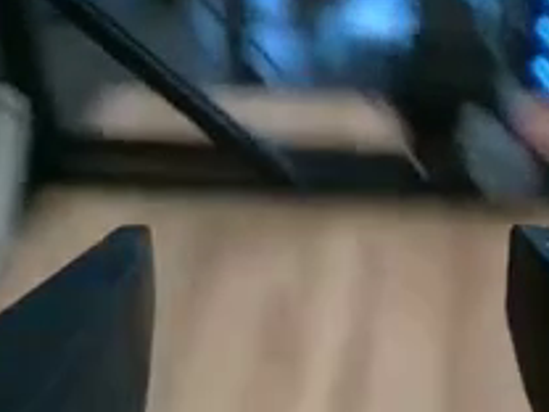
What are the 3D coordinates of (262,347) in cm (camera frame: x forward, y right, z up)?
(63.2, -0.9, -10.1)

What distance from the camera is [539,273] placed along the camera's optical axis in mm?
97

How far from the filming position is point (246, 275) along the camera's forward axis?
0.695 meters

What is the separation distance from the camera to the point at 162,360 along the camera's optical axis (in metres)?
0.629

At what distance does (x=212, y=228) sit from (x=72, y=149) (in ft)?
0.599

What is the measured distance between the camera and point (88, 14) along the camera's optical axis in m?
0.697

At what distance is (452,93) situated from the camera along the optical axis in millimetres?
702

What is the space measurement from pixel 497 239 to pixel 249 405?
0.838 ft

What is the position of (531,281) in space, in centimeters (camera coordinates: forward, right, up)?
(10.1, 3.0, -0.9)

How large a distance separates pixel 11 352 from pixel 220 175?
71.4cm

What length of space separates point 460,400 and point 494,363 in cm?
4.3

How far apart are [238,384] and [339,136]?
11.80 inches

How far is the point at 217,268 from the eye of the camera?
27.81 inches

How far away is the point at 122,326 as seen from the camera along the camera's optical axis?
8.9 cm

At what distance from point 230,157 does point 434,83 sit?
208mm

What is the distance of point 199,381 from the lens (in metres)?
0.611

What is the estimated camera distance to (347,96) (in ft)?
2.959

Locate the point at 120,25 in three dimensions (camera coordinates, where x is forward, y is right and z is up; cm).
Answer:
(70.5, -12.9, 15.1)
